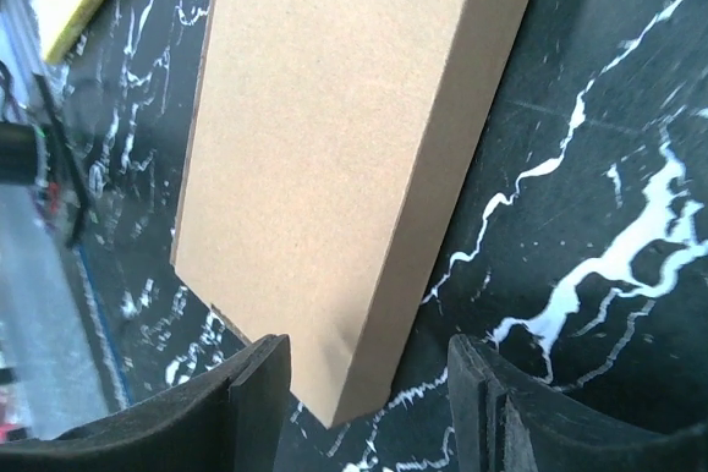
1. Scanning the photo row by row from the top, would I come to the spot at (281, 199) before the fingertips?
Yes.
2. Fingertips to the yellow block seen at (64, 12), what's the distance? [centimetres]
Approximately 43.5 cm.
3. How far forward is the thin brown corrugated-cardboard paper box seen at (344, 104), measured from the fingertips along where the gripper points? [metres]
Approximately 0.064 m.
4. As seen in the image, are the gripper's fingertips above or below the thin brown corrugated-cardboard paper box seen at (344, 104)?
Below.
